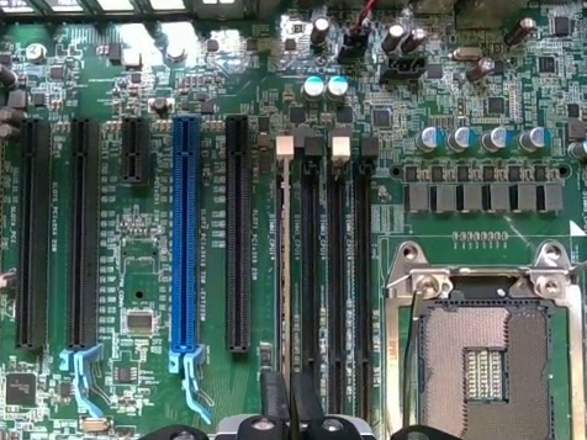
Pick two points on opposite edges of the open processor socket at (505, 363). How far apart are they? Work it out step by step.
True span ≈ 7.7 cm
Opposite edges: (386, 363), (585, 363)
Apparent span = 585 - 386 = 199 px
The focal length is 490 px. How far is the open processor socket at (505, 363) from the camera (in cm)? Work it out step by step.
Distance from the camera = focal length · true span / apparent span = 490 · 7.7 / 199 = 19.0 cm
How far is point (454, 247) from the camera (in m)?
0.191
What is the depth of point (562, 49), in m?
0.195
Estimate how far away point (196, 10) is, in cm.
19.3
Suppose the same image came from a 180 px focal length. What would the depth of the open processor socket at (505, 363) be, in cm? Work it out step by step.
Distance from the camera = focal length · true span / apparent span = 180 · 7.7 / 199 = 7.0 cm
